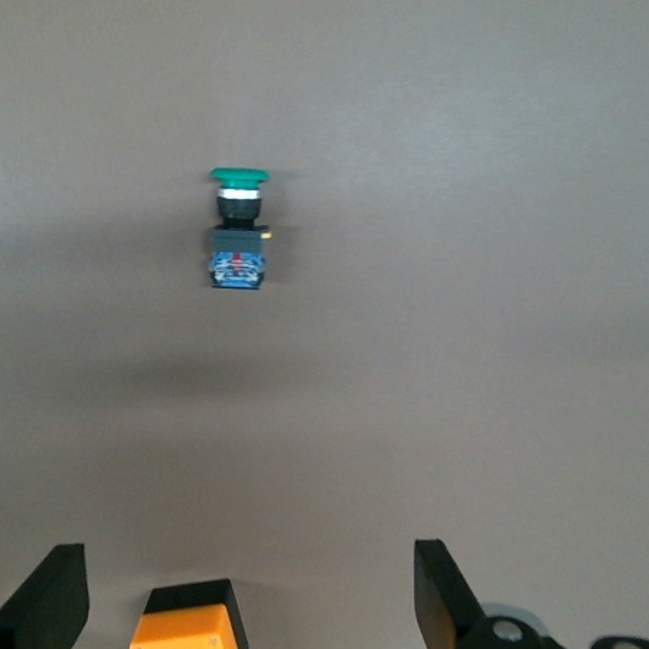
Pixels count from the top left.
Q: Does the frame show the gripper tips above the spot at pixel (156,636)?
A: yes
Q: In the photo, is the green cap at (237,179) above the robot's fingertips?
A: yes
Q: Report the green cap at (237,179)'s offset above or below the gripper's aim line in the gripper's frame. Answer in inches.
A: up 5.7 in
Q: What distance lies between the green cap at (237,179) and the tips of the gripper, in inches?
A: 10.0 in
